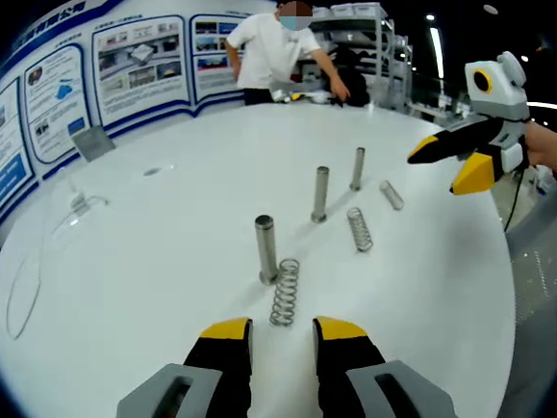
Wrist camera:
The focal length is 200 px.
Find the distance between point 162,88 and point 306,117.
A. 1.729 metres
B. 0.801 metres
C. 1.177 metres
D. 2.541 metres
A. 1.729 metres
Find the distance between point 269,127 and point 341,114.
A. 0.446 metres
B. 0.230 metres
A. 0.446 metres
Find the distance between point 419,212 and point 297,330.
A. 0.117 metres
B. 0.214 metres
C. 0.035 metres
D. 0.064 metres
B. 0.214 metres
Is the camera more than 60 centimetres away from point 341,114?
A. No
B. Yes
B. Yes
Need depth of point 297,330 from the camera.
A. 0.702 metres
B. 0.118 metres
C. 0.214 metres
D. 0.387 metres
B. 0.118 metres
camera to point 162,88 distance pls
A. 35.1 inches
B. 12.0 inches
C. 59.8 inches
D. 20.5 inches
C. 59.8 inches
